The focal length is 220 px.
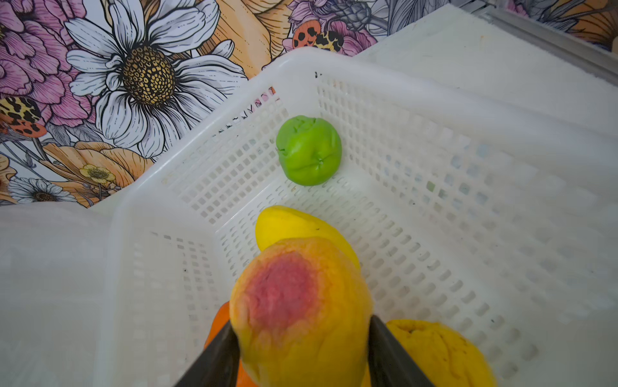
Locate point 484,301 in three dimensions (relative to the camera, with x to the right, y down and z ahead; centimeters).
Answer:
(13.0, 6.4, 15.4)

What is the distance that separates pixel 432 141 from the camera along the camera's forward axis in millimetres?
140

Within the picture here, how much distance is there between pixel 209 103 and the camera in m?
0.433

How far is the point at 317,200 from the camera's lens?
25.5cm

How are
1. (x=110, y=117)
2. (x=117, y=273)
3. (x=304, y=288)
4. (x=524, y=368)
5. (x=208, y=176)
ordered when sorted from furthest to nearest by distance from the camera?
1. (x=110, y=117)
2. (x=208, y=176)
3. (x=117, y=273)
4. (x=524, y=368)
5. (x=304, y=288)

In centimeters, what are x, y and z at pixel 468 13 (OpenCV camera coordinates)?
(24.0, -25.8, 31.3)

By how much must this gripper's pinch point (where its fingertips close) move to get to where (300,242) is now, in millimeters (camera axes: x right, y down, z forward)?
(0, -35, 0)

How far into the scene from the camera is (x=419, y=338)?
0.384ft

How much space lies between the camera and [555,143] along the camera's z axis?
0.296 ft

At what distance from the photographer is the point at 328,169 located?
0.234 m

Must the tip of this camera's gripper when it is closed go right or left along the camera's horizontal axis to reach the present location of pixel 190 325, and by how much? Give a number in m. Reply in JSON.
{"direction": "left", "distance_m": 0.092}

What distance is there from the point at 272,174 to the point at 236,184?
0.048m

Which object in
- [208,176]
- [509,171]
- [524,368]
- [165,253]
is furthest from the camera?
[208,176]

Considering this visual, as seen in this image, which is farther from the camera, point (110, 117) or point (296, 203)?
point (110, 117)

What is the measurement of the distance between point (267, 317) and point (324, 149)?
6.75 inches

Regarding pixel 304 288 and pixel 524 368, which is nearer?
pixel 304 288

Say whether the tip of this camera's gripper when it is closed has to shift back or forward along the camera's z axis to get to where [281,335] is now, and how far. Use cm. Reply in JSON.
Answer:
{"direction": "back", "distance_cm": 2.1}

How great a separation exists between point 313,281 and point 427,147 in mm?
122

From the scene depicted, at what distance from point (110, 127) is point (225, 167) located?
362 millimetres

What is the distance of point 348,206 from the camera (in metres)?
0.233

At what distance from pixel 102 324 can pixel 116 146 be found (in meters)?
0.461

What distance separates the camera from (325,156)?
8.79 inches

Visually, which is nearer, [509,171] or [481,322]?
[509,171]

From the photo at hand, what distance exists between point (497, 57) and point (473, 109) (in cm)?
22.9

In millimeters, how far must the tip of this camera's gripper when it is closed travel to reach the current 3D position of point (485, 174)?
125

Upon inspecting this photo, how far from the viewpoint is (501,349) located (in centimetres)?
13.9

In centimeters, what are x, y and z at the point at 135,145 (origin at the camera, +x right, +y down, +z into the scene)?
(-36.9, -12.2, 47.6)
